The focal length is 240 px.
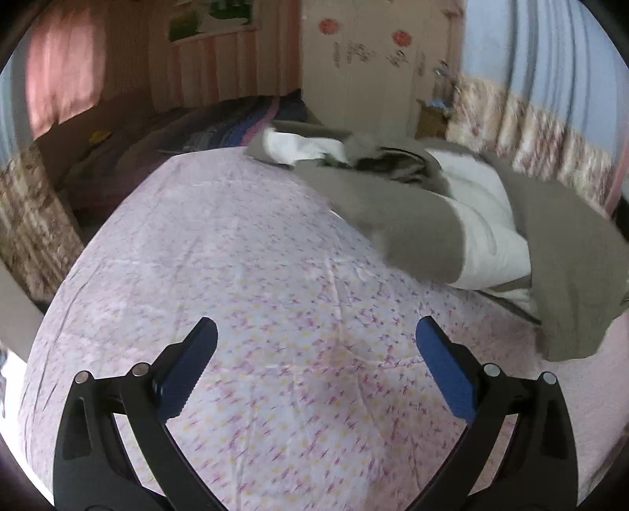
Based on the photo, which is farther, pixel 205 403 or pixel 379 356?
pixel 379 356

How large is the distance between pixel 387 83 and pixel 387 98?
17.8cm

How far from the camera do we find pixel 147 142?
133.2 cm

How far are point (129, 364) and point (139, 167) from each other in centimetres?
154.1

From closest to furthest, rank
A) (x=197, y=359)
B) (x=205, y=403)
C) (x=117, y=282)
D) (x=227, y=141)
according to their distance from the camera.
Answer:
1. (x=197, y=359)
2. (x=205, y=403)
3. (x=117, y=282)
4. (x=227, y=141)

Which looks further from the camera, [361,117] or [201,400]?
[361,117]

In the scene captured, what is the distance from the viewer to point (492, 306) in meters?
0.201

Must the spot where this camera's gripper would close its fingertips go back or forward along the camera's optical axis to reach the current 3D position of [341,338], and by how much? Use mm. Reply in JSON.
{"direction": "forward", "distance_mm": 55}

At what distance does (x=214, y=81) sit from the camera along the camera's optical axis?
2.395 metres

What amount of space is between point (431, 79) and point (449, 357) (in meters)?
2.986

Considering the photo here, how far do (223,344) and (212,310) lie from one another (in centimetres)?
3.7

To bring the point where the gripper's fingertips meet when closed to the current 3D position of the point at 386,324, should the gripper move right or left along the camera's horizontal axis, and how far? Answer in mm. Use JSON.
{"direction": "right", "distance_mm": 61}

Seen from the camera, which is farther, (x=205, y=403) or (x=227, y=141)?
(x=227, y=141)

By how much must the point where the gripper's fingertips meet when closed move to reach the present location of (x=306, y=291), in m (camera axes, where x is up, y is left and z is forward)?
(-0.001, 0.007, 0.090)

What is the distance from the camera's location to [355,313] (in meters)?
0.203

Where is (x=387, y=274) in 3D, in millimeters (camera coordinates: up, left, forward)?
(-23, -73, 236)

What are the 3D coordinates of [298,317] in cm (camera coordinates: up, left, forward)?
(-5.5, 1.3, 19.9)

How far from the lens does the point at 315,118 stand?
2.356 m

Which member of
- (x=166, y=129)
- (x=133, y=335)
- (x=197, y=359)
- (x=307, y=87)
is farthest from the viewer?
(x=307, y=87)

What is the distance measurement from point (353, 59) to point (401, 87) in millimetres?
606

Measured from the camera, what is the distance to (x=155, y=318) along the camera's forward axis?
0.188 meters

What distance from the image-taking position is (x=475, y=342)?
174 mm

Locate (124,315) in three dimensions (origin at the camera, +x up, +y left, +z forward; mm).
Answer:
(-64, 193, 184)

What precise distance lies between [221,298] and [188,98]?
3.542m

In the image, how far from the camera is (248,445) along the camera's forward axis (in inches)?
4.69

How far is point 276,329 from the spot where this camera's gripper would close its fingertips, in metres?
0.073

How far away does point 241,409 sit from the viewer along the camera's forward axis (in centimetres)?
13.9
